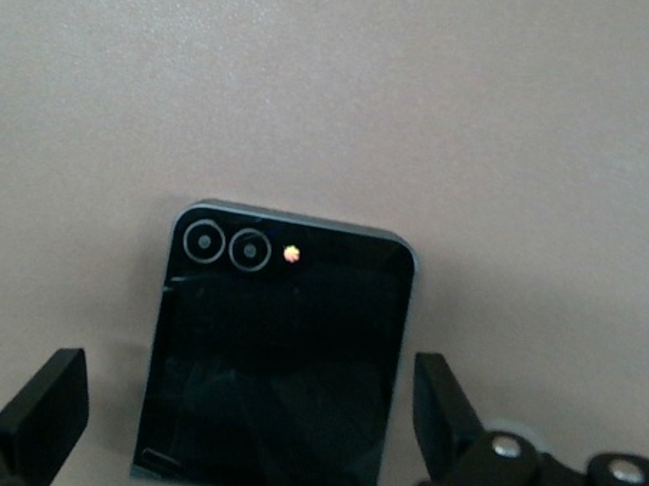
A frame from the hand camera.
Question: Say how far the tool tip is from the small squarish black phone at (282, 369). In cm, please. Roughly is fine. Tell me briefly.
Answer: Close to 1 centimetre.

